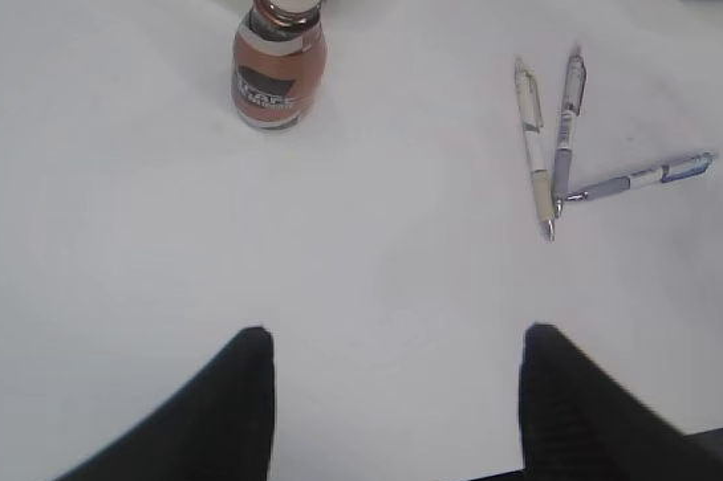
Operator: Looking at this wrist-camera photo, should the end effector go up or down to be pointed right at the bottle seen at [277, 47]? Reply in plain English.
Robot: Up, as the camera sees it.
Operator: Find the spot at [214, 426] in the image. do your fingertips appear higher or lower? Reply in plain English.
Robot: In the image, the fingertips appear higher than the spot at [214, 426].
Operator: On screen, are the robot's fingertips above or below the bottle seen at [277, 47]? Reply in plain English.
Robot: The robot's fingertips appear below the bottle seen at [277, 47] in the 2D image.
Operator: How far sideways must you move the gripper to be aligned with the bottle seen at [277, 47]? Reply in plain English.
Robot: 65 millimetres to the left to line up with the bottle seen at [277, 47].
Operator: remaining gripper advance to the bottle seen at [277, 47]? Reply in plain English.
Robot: Approximately 267 millimetres.
